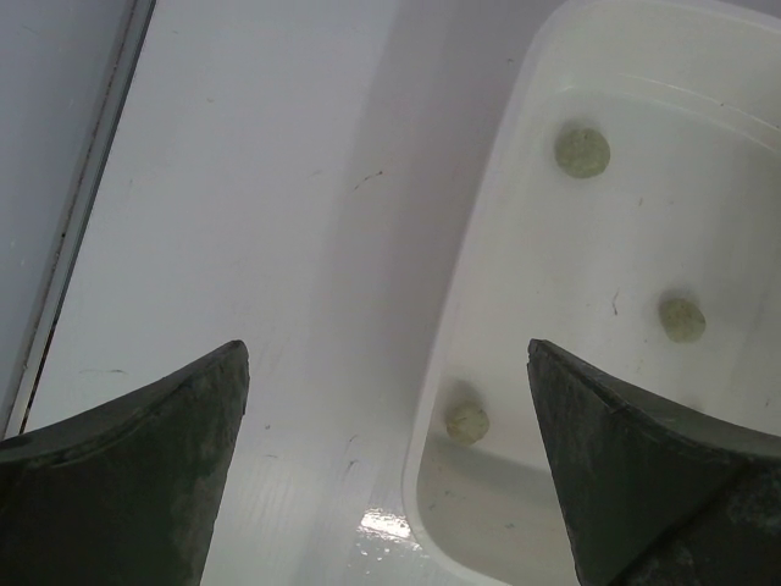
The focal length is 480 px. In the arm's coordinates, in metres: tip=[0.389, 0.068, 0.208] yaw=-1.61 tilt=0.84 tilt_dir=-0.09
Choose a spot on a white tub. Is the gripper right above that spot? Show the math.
White tub: at (568, 261)
Spot straight below the gripper: (374, 310)
Offset right in the picture ≈ 0.141 m
Offset up in the picture ≈ 0.035 m
Picture right, in the arm's axes = (cos(yaw), sin(yaw)) = (cos(-1.61), sin(-1.61)) = (-0.039, -0.999)
Picture up, in the arm's axes = (-sin(yaw), cos(yaw)) = (0.999, -0.039)
Move = offset right · picture right + offset up · picture up = 0.141 · (-0.039, -0.999) + 0.035 · (0.999, -0.039) = (0.029, -0.142) m
Target = tip + move = (0.389, 0.068) + (0.029, -0.142) = (0.418, -0.074) m
Length of the move = √(0.029² + (-0.142)²) = 0.145 m
Lined up (within 0.02 m)? 0.145 ≥ 0.02, so no
